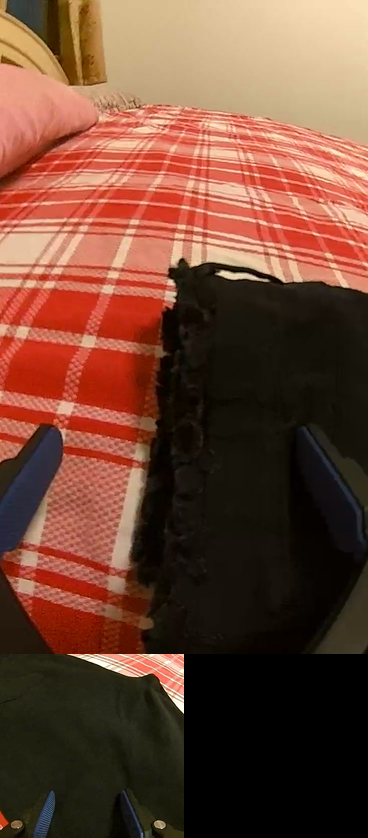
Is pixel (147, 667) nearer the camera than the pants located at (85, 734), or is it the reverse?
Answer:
The pants located at (85, 734).
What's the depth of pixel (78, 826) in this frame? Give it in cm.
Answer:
10.3 centimeters.
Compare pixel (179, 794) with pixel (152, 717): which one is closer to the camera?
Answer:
Pixel (179, 794).
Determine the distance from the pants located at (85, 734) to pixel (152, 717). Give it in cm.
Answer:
7.1 centimeters.
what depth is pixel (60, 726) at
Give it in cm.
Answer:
15.0 centimeters.
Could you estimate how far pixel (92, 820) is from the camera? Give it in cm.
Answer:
10.6 centimeters.
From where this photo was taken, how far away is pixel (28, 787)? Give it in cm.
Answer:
12.1 centimeters.
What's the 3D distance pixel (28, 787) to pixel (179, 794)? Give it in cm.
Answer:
12.1 centimeters.
